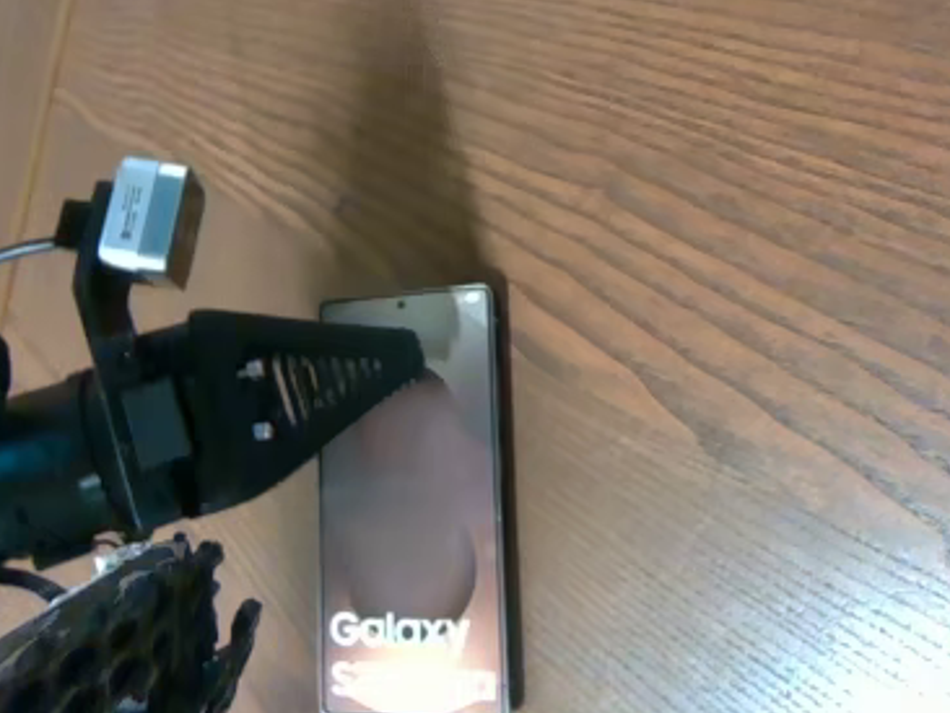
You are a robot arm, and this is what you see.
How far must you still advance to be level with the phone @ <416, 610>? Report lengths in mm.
173 mm.
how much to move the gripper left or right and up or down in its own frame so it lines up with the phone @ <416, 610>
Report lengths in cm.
Left: 7.4 cm, down: 18.2 cm.
